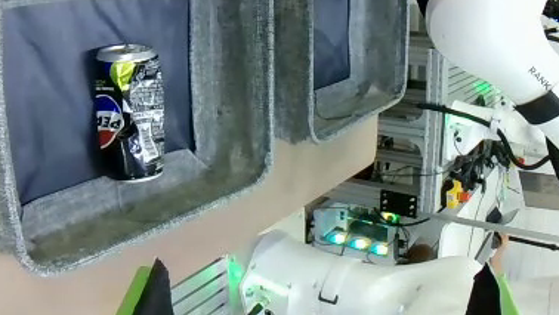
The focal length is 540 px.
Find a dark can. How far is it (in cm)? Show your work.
Location: (129, 85)
Opposite edges: (129, 45), (129, 181)
Apparent size = 181 - 45 = 136 px
Real size ~ 11.5 cm
Distance from the camera = focal length * real size / apparent size = 540 * 11.5 / 136 = 45.7 cm
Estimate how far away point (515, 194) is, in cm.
268.1
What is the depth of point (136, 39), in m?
0.469
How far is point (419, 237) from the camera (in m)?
2.030
